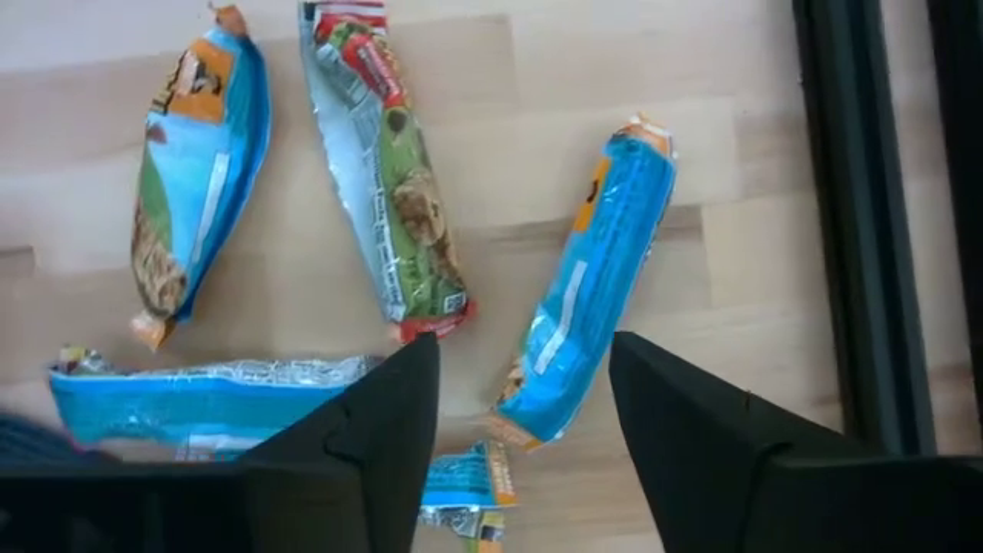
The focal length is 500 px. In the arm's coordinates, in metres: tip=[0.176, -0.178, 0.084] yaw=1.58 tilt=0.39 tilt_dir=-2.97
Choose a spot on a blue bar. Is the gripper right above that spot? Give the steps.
Blue bar: pixel (592, 300)
Spot straight below the gripper: (531, 330)
Gap right in the picture: about 0.022 m
Gap up in the picture: about 0.012 m
Picture right, in the arm's axes = (cos(yaw), sin(yaw)) = (cos(1.58), sin(1.58)) = (-0.009, 1.000)
Picture up, in the arm's axes = (-sin(yaw), cos(yaw)) = (-1.000, -0.009)
Move = gap right * picture right + gap up * picture up = 0.022 * (-0.009, 1.000) + 0.012 * (-1.000, -0.009) = (-0.012, 0.022) m
New position = tip + move = (0.176, -0.178) + (-0.012, 0.022) = (0.164, -0.156) m
Distance to move = sqrt((-0.012)^2 + 0.022^2) = 0.025 m
Lined up (within 0.02 m)? 0.025 >= 0.02, so no
